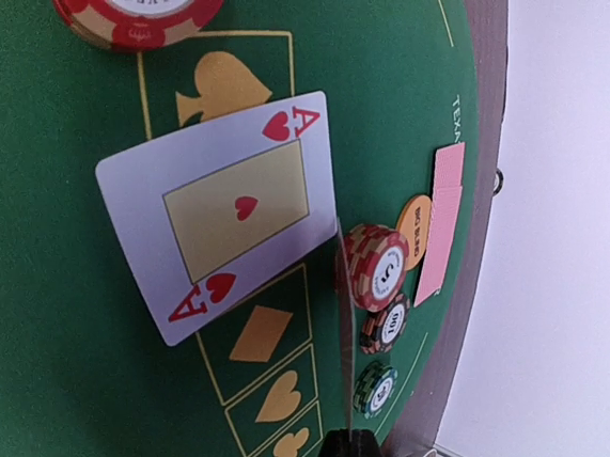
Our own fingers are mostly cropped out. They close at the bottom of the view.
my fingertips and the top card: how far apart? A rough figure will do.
83 millimeters

